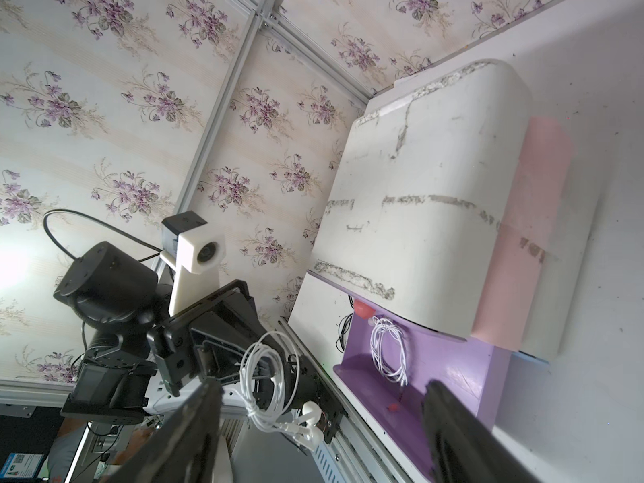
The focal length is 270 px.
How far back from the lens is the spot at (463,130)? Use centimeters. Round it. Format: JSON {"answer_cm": 20}
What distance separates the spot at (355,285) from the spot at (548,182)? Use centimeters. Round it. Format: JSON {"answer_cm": 18}
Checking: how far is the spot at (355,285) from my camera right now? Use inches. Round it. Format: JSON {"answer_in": 10}
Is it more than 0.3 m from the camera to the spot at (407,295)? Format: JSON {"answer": false}
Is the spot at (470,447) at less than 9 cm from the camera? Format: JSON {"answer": true}
